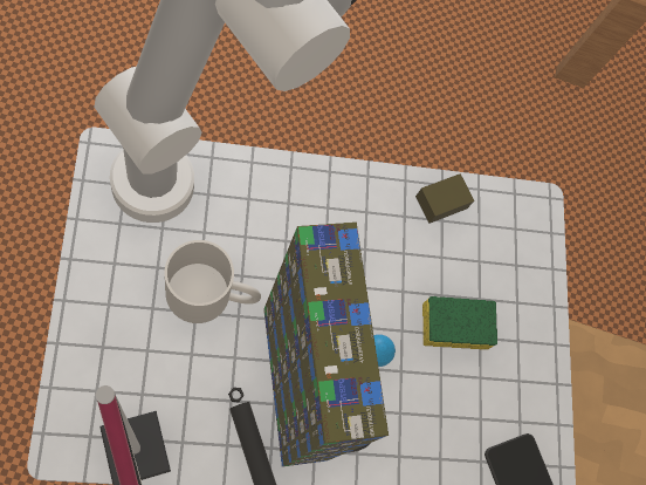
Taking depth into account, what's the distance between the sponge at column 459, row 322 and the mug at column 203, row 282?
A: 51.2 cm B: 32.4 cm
B
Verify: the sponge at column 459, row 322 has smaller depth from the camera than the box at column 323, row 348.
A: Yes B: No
B
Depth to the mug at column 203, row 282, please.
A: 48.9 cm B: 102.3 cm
B
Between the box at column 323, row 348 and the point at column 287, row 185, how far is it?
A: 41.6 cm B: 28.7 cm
A
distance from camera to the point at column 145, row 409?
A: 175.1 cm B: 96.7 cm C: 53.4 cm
B
